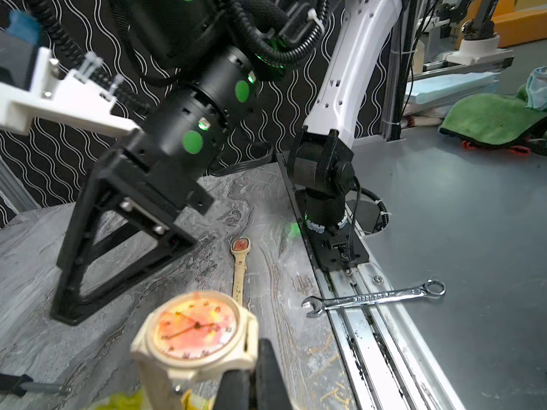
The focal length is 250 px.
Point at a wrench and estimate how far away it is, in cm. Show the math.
Pixel: (432, 289)
Endpoints: (312, 306), (444, 288)
Size in pixels = √((444 - 312)² + (306 - 288)²) = 133 px
Real size ≈ 16.5 cm
Depth = focal length · real size / size in pixels = 250 · 16.5 / 133 = 31.0 cm
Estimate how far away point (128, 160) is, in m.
0.13
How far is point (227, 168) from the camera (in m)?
0.70
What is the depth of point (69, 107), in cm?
14.6
